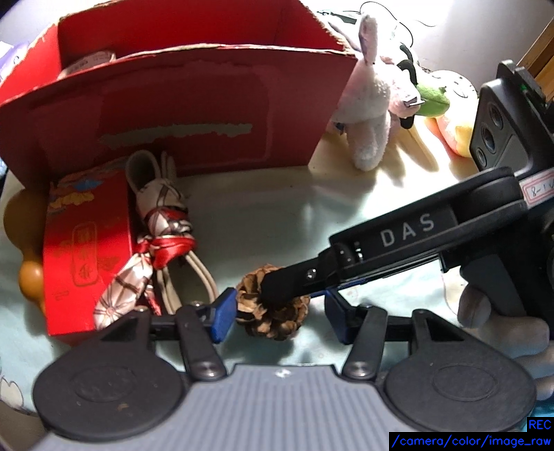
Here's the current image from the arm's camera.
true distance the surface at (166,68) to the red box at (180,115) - 4 centimeters
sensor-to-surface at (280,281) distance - 15 centimeters
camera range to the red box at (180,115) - 16 centimeters
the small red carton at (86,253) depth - 14 centimeters
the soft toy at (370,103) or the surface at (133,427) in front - The surface at (133,427)
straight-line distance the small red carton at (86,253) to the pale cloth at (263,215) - 15 centimeters
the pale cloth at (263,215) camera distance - 22 centimeters
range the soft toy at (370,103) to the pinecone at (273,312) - 19 centimeters
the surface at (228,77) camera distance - 14 centimeters
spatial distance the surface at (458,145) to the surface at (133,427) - 44 centimeters
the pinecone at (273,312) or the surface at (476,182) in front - The surface at (476,182)
